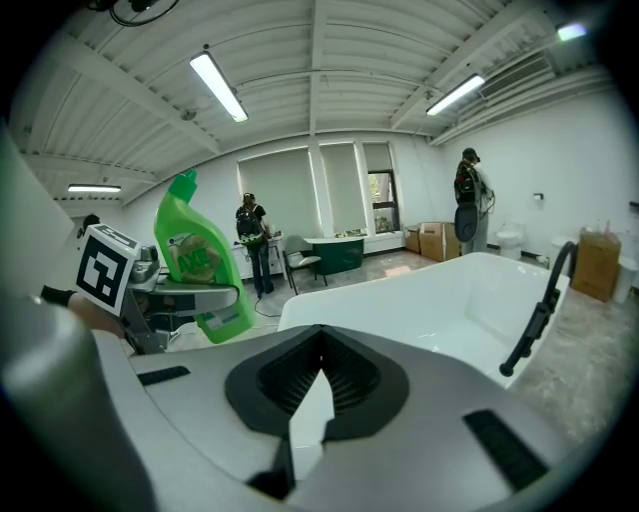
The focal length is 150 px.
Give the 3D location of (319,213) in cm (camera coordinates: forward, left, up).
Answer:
(297.2, 3.0, 82.4)

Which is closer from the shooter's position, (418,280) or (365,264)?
(418,280)

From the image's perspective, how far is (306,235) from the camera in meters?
3.113

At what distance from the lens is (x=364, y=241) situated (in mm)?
3121

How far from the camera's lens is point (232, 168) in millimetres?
2619

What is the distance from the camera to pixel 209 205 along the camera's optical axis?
8.845ft

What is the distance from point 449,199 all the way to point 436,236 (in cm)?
182.2

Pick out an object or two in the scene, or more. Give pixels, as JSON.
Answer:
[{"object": "chair", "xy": [299, 259]}]

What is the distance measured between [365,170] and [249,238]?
261.1 cm

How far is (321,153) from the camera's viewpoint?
277.7cm

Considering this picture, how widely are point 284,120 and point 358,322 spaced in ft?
10.440

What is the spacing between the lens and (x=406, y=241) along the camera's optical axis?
301.1 centimetres

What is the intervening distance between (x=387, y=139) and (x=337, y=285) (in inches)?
129.65

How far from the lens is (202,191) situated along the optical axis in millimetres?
2603

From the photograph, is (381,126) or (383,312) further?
(381,126)

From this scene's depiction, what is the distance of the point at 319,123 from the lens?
233.5 cm

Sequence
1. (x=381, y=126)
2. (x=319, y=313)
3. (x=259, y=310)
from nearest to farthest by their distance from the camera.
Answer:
(x=319, y=313), (x=259, y=310), (x=381, y=126)

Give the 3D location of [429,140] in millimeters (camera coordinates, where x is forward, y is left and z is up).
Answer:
(2631, -2587, 2724)
